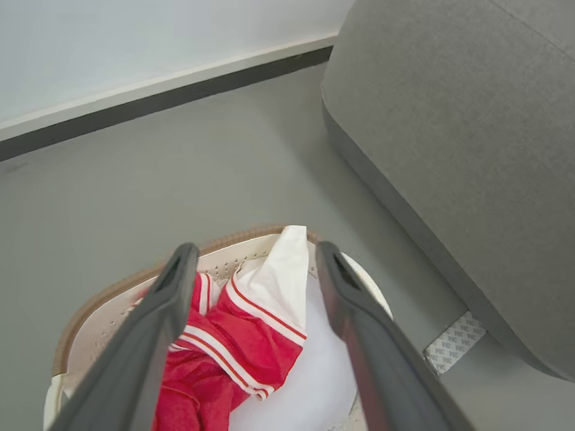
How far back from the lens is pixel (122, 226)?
About 0.442 m from the camera.
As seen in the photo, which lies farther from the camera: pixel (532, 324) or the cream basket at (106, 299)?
Farther: pixel (532, 324)
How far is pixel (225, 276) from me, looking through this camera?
I'd say 0.325 m.
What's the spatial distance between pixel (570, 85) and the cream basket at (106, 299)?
Best guess: 0.467 m.
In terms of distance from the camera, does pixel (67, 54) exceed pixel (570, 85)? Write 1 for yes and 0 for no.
1
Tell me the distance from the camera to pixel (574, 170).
Estimated at 0.282 m.
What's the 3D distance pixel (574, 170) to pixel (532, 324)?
It's about 0.186 m.
